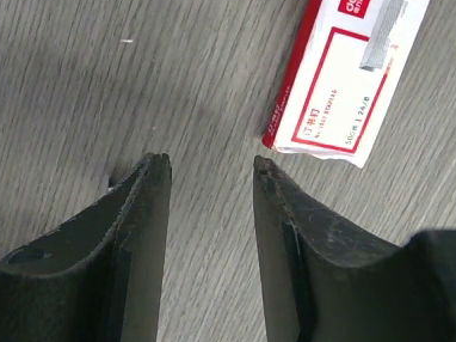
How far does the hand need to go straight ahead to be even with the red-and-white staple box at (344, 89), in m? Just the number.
0.028
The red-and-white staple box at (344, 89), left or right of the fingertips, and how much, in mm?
47 to the right
